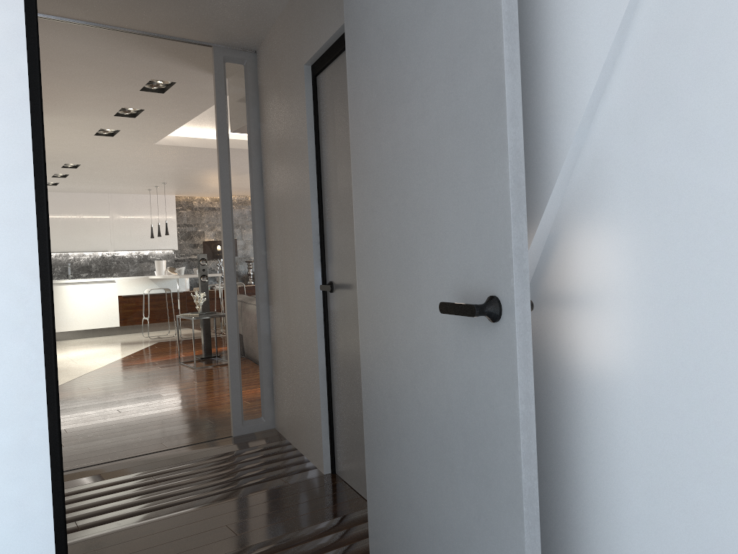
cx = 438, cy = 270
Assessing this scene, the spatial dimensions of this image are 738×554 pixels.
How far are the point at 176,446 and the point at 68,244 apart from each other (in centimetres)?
856

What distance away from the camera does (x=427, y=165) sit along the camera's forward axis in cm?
166

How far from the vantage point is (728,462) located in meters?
1.09

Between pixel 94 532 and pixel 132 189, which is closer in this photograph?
pixel 94 532

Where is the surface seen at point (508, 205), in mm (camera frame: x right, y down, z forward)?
(148, -137, 1341)

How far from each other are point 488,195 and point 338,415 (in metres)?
2.07

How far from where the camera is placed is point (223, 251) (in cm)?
404

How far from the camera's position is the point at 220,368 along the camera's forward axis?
22.6ft

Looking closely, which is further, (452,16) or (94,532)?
(94,532)

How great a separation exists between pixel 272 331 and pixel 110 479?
49.5 inches

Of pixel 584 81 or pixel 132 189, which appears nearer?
pixel 584 81

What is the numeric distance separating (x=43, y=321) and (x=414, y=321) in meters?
0.94

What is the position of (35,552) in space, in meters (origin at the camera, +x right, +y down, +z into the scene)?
(-0.98, 0.69, 1.55)

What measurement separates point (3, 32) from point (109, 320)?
417 inches

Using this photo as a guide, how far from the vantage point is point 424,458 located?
1765 millimetres

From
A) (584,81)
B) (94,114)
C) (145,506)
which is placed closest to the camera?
(584,81)

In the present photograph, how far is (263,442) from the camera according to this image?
12.8 ft

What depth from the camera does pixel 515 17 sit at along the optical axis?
1.34 m

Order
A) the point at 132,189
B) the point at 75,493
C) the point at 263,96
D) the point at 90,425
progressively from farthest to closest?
the point at 132,189 > the point at 90,425 > the point at 263,96 > the point at 75,493

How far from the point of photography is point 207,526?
8.73ft

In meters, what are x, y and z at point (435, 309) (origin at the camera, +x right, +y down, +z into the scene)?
(-0.01, 0.10, 1.66)

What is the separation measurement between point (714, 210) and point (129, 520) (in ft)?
9.02

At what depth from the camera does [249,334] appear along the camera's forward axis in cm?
415
